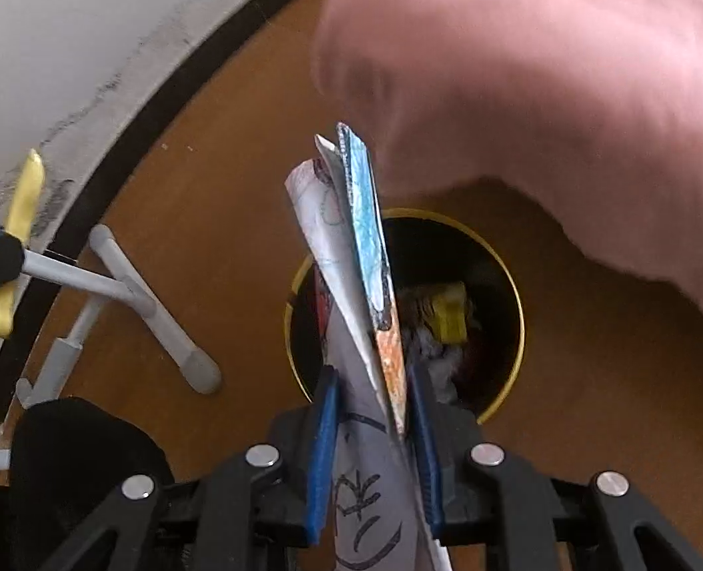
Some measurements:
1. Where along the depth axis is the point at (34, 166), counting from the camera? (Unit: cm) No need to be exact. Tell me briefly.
The point at (34, 166) sits 12 centimeters from the camera.
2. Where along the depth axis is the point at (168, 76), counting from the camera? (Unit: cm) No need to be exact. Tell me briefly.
The point at (168, 76) sits 79 centimeters from the camera.
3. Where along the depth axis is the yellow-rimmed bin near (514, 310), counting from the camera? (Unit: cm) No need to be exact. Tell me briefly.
The yellow-rimmed bin near (514, 310) sits 38 centimeters from the camera.
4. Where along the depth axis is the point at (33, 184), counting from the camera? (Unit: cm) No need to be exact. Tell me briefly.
The point at (33, 184) sits 12 centimeters from the camera.
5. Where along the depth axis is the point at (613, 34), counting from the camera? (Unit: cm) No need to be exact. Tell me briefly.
The point at (613, 34) sits 21 centimeters from the camera.
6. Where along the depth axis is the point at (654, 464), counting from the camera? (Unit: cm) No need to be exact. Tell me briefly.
The point at (654, 464) sits 49 centimeters from the camera.
